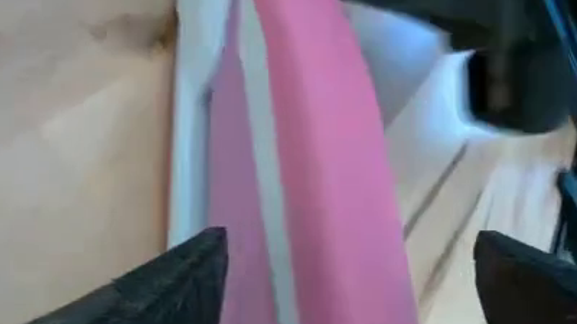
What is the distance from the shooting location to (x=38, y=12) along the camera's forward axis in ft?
0.457

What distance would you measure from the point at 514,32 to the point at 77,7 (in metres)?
0.163

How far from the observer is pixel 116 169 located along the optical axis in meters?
0.146

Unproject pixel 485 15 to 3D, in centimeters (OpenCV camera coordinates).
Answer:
(8.1, -6.1, 19.2)

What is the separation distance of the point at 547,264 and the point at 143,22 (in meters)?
0.143

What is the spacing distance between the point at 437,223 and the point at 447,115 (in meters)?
0.075

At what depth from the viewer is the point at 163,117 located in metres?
0.161

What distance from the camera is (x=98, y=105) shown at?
0.480 feet

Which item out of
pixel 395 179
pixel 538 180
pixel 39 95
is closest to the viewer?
pixel 39 95

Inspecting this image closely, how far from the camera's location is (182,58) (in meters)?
0.167

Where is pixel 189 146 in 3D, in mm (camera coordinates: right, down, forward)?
(-34, -5, 160)

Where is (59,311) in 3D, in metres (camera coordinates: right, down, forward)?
(-0.033, 0.022, 0.068)

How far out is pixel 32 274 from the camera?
4.88 inches

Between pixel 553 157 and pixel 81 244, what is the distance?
1.357 ft

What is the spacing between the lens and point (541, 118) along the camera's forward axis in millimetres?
195

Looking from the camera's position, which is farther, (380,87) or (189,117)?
(380,87)

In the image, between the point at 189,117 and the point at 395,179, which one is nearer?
the point at 189,117

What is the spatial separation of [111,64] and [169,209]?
0.051 meters

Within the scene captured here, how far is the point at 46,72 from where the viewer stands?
138 mm

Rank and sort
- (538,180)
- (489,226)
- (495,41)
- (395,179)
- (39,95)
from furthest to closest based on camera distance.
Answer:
(538,180) → (489,226) → (395,179) → (495,41) → (39,95)

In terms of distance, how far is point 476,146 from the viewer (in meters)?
0.320

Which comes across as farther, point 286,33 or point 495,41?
point 495,41

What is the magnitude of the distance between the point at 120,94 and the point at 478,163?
248 millimetres
